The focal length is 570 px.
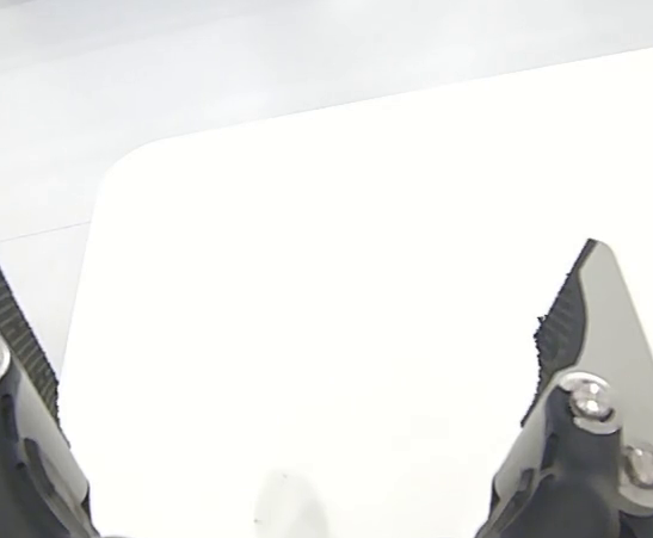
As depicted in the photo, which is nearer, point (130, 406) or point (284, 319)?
point (130, 406)

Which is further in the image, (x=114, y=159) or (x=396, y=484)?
(x=114, y=159)

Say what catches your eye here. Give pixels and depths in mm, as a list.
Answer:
- white table (429, 195): 373 mm

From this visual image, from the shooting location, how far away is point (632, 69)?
42.6cm

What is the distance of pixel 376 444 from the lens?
279 mm

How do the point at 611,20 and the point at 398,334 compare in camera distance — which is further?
the point at 611,20

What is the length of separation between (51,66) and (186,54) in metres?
0.511

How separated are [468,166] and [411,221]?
0.203 feet

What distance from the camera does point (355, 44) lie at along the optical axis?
1729mm

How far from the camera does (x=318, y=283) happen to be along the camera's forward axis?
34.0cm

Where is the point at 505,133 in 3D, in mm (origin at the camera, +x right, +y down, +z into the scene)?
(124, -94, 399)

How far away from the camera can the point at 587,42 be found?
62.56 inches

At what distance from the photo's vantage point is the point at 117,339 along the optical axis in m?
0.328

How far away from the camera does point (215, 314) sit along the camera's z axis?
33.3 cm

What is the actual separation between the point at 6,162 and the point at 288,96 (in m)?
0.858

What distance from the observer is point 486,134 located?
15.81 inches

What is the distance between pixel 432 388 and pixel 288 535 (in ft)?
0.318

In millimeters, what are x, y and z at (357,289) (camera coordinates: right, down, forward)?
(18, 11, 334)
